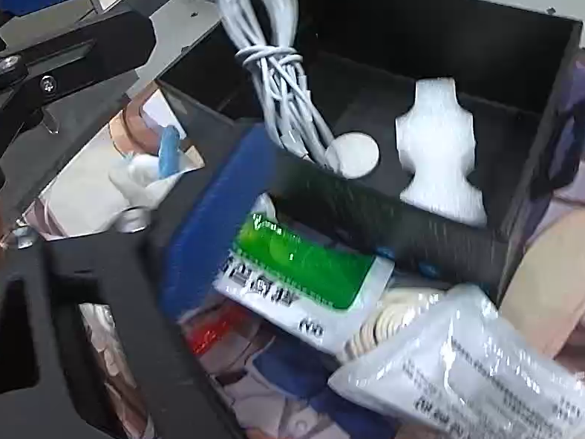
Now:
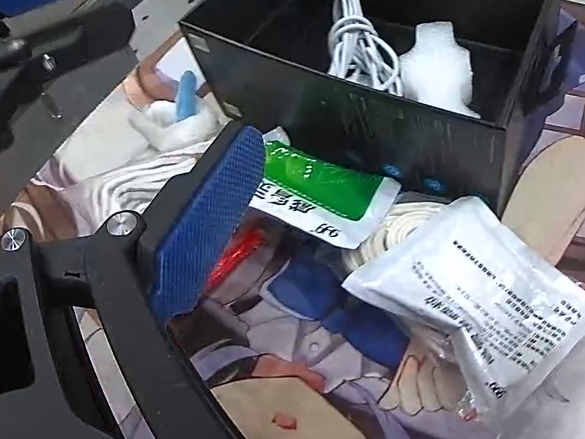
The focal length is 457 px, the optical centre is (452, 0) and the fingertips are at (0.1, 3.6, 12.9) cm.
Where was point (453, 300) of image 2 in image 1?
[444, 400]
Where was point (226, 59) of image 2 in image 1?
[204, 121]
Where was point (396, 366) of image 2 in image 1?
out of view
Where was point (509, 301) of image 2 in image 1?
[505, 400]
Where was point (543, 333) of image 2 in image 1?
[539, 431]
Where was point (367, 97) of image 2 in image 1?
[352, 188]
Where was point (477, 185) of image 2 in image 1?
[475, 275]
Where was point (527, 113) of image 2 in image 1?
[535, 199]
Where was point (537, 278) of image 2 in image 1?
[535, 374]
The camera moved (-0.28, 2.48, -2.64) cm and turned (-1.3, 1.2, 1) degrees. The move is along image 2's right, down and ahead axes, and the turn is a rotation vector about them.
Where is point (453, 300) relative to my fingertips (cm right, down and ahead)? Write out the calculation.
Same point in image 1: (444, 400)
Lens distortion: too large to triangulate
Depth ≈ 14.0 cm
Right of the camera ≈ 0.0 cm
Down from the camera ≈ 10.9 cm
Offset = (right, down, depth) − fingertips = (0.0, 10.9, 14.0) − (0.1, 3.6, 12.9) = (-0.1, 7.3, 1.1) cm
Would closing now pinch that exact spot? no
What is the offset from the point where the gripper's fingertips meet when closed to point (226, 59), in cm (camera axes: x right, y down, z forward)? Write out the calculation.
Same point in image 1: (204, 121)
Lens distortion: too large to triangulate
Depth ≈ 20.4 cm
Right of the camera ≈ -11.1 cm
Down from the camera ≈ 2.9 cm
Offset = (right, down, depth) − fingertips = (-11.1, 2.9, 20.4) − (0.1, 3.6, 12.9) = (-11.2, -0.7, 7.5) cm
Would closing now pinch that exact spot? no
